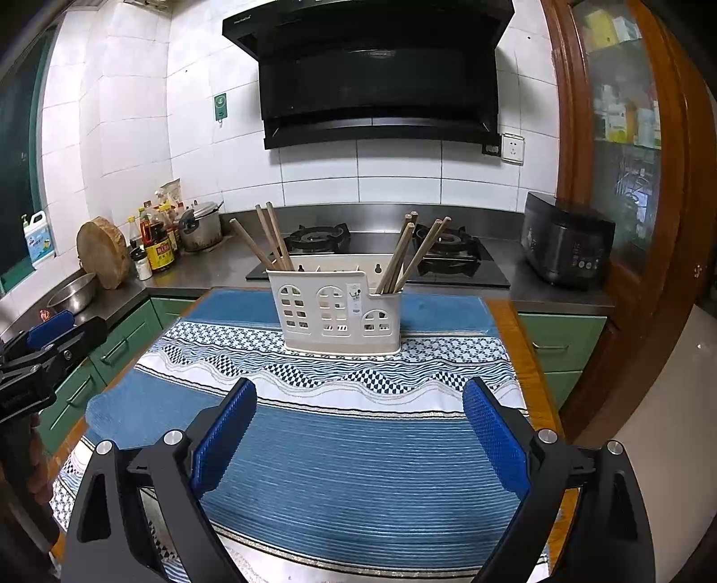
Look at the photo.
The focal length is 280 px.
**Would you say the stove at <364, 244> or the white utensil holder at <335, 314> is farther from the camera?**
stove

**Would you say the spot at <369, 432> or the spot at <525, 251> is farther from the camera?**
spot at <525, 251>

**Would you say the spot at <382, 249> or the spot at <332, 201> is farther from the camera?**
spot at <332, 201>

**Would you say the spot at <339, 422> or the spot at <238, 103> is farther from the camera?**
spot at <238, 103>

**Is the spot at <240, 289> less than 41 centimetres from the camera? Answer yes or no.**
No.

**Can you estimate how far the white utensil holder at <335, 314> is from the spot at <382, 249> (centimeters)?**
57.5

